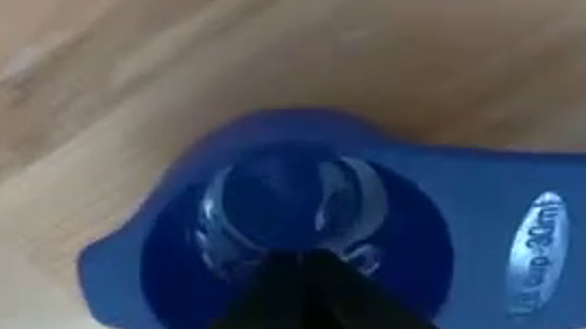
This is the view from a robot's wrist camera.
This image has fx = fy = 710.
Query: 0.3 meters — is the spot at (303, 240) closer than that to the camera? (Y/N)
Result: Y.
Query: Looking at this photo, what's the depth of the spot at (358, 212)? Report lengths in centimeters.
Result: Approximately 11.8 centimeters.
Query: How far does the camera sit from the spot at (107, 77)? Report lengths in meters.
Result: Approximately 0.116 meters.
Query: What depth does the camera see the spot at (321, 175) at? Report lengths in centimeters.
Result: Approximately 11.5 centimeters.
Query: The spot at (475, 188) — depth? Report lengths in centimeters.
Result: Approximately 10.9 centimeters.
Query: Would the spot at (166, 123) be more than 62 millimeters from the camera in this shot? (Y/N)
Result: Y.
